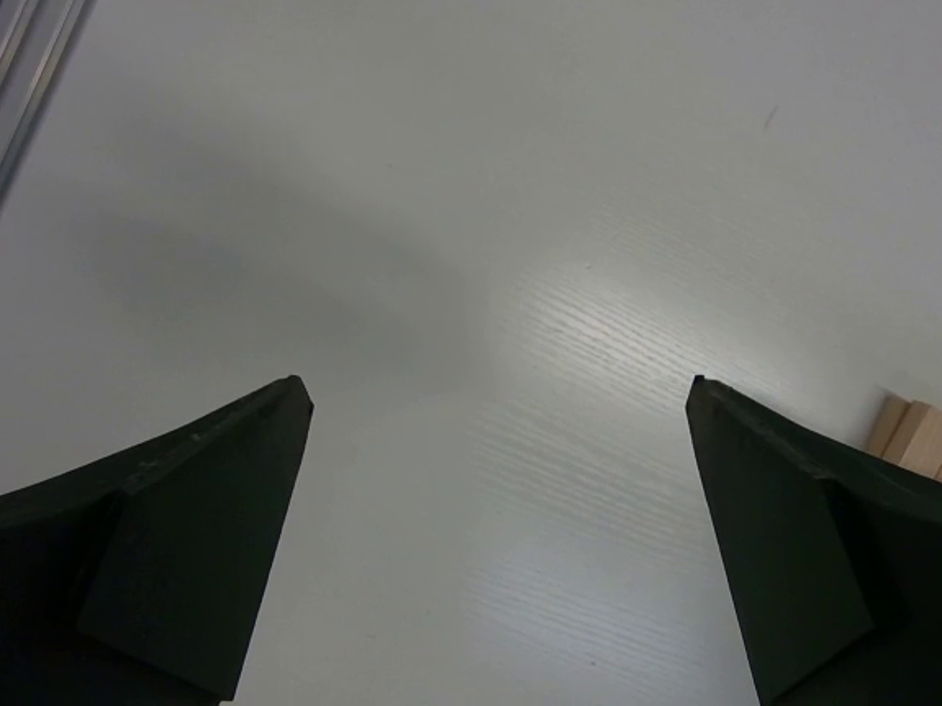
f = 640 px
the light tan wood block seen at (928, 431) left/right of gripper - Right
the light tan wood block seen at (928, 431) depth along approach from the gripper tips - 3.8 inches
